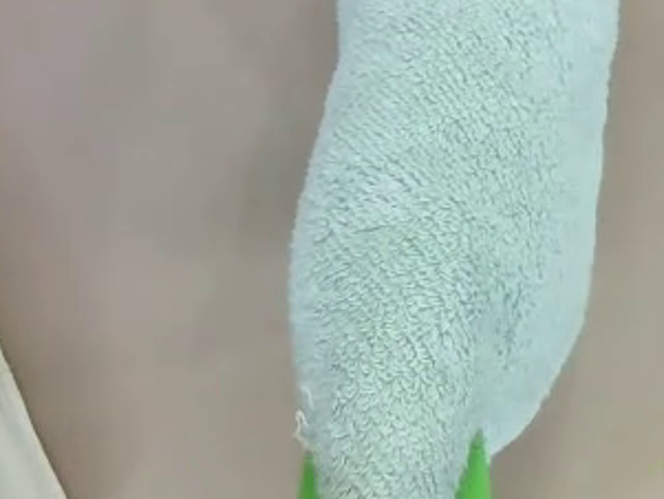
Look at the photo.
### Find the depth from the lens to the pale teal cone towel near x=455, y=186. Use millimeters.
Maybe 139 mm.

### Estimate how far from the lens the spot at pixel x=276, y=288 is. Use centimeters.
Close to 29.8 cm.

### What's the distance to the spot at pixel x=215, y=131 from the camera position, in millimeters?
That's 282 mm.

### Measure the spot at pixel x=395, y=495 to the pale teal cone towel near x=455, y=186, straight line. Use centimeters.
The distance is about 5.6 cm.

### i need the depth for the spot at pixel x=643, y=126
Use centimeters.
About 26.6 cm from the camera.

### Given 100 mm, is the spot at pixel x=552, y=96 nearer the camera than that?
No

